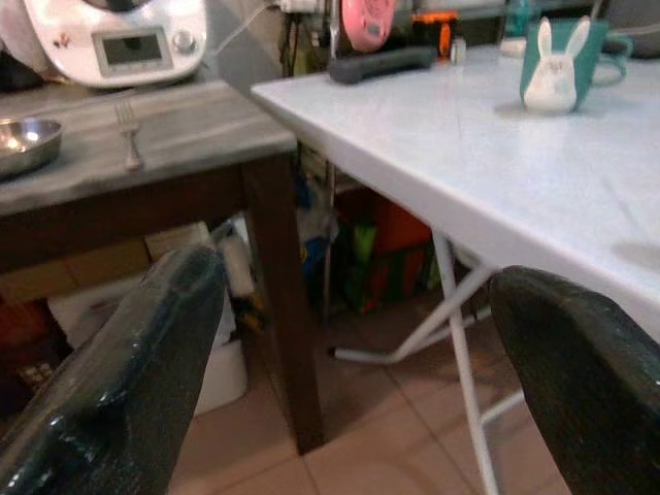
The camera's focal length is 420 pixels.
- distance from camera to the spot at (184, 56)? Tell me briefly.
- Roughly 29.7 in from the viewpoint.
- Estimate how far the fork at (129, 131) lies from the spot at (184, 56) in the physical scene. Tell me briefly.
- It's about 11.5 in.
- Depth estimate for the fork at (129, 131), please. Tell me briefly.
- It's 21.2 in away.
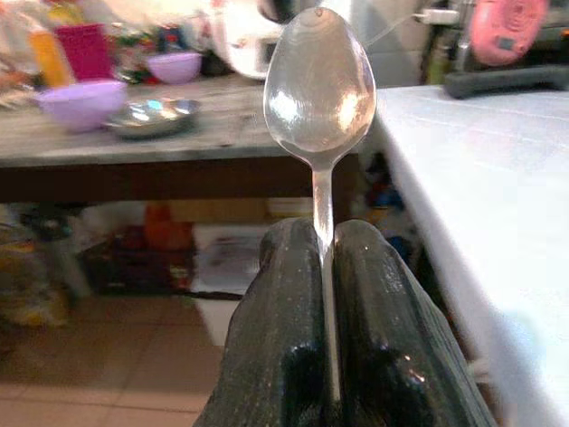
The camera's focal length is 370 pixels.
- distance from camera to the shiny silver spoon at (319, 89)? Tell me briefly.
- Roughly 4.7 in from the viewpoint.
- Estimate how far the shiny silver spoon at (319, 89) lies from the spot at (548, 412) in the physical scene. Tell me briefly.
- It's about 6.8 in.
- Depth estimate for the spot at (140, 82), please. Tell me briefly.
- It's 39.6 in away.
